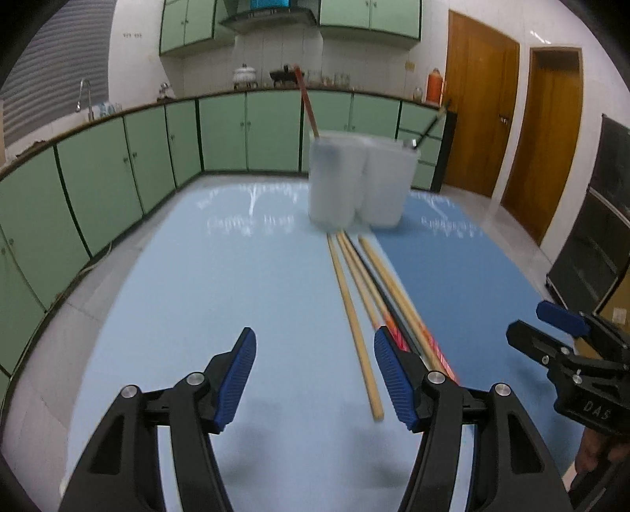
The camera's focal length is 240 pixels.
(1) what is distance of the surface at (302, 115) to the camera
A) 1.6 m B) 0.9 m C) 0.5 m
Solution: A
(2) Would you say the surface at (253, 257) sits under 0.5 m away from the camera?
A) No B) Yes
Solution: B
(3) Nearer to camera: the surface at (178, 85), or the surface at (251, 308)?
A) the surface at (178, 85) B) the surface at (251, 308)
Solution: B
